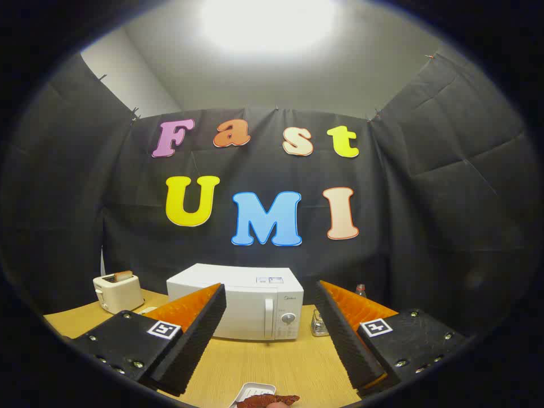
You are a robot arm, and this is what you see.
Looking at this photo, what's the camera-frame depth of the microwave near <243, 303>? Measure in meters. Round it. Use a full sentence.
Seen from the camera, the microwave near <243, 303> lies at a depth of 0.43 meters.

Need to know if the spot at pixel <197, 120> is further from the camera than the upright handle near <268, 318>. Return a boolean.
true

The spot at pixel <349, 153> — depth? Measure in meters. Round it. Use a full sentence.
From the lens, the spot at pixel <349, 153> is about 1.00 meters away.

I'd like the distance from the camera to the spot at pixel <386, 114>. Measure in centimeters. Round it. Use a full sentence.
Relative to the camera, the spot at pixel <386, 114> sits at a depth of 88 centimeters.

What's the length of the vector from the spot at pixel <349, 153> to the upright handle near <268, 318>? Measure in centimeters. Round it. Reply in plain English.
Straight-line distance, the spot at pixel <349, 153> to the upright handle near <268, 318>: 103 centimeters.

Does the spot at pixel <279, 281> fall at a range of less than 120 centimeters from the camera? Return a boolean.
true

